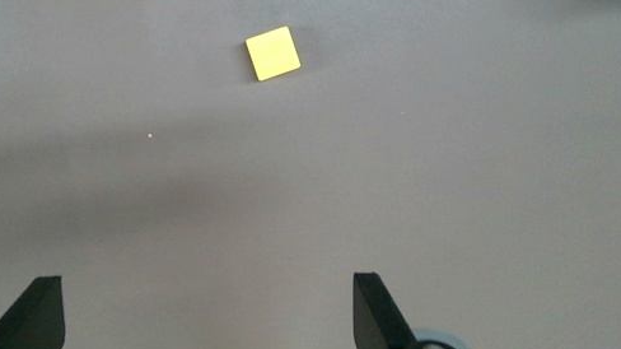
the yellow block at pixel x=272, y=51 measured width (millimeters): 49
